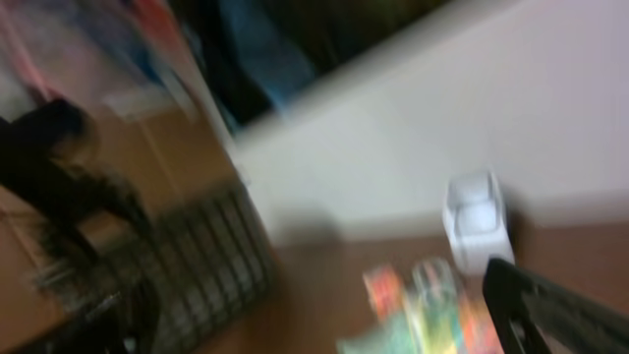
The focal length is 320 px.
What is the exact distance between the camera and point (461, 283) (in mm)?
481

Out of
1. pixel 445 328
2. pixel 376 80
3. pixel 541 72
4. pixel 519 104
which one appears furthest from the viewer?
pixel 376 80

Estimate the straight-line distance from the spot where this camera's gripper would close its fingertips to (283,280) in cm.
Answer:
71.2

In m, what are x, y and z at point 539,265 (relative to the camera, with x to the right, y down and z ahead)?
(0.323, 0.128, 0.449)

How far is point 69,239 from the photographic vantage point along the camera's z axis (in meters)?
0.443

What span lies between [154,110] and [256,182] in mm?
401

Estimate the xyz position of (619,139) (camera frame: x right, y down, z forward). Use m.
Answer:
(0.442, -0.052, 0.453)

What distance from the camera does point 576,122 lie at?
0.477m

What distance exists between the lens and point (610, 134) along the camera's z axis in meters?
0.458

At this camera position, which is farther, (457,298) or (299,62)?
(299,62)

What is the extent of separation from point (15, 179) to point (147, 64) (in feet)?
2.534

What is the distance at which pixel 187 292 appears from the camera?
61.5 centimetres

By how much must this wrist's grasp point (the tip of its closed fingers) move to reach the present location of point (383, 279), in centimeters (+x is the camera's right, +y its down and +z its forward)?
(11.9, 13.6, 42.8)

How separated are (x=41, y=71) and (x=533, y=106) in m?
1.145

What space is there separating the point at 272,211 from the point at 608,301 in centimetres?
89.5

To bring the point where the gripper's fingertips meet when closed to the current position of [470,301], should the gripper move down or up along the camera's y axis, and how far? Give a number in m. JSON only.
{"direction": "down", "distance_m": 0.138}

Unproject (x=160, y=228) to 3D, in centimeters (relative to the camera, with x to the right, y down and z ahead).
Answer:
(-28.0, 9.8, 58.9)

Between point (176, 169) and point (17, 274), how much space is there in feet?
1.529

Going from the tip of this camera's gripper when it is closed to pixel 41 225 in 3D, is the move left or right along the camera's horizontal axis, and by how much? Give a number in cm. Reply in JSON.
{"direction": "left", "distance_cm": 34.5}

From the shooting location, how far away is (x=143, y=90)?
101.0 centimetres

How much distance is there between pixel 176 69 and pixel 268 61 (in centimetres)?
38.9

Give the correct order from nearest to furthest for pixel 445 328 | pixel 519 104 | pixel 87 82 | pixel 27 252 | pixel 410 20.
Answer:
1. pixel 445 328
2. pixel 519 104
3. pixel 410 20
4. pixel 27 252
5. pixel 87 82

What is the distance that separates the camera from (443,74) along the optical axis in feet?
1.882

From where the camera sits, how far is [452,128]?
0.602 metres

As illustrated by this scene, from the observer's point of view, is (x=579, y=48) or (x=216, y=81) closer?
(x=579, y=48)

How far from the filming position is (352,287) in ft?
1.998

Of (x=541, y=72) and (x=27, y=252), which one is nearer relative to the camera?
(x=541, y=72)
